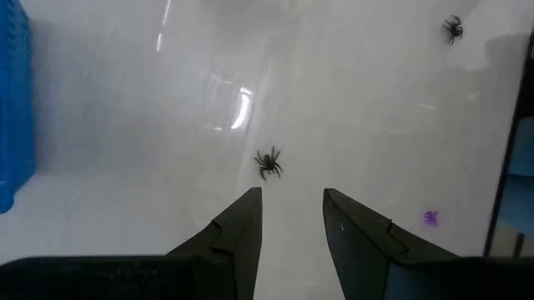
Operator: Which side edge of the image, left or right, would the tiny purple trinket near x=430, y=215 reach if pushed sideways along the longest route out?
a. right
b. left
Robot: b
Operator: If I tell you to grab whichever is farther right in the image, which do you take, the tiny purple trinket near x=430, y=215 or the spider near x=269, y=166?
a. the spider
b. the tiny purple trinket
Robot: b
